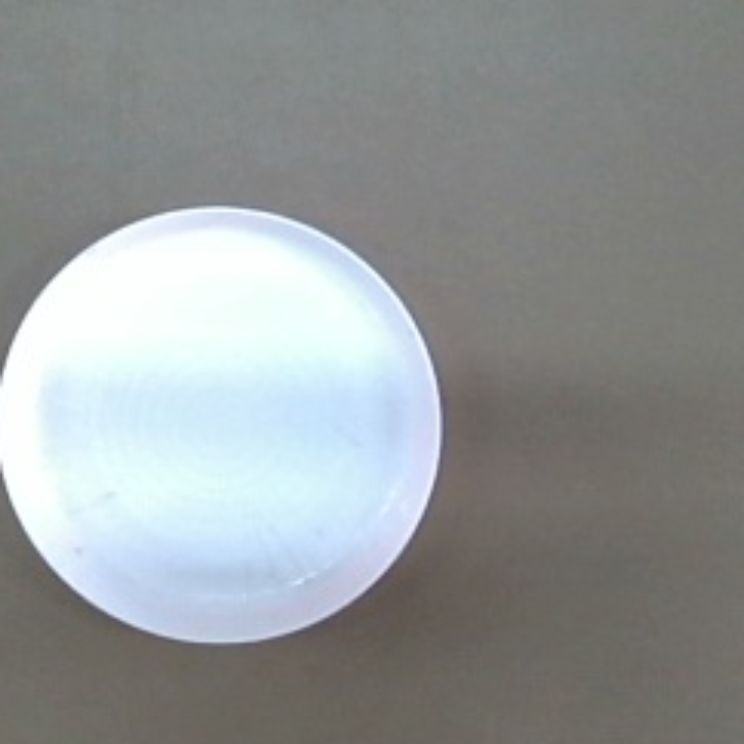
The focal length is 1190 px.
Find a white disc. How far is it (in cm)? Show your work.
Location: (216, 404)
Edges: (219, 210), (219, 641)
Size in the image = 641 − 210 = 431 px
Actual size ≈ 18.5 cm
Depth = focal length × actual size / size in the image = 1190 × 18.5 / 431 = 51.1 cm
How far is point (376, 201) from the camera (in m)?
0.50
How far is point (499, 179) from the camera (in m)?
0.50
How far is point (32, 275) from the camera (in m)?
0.51
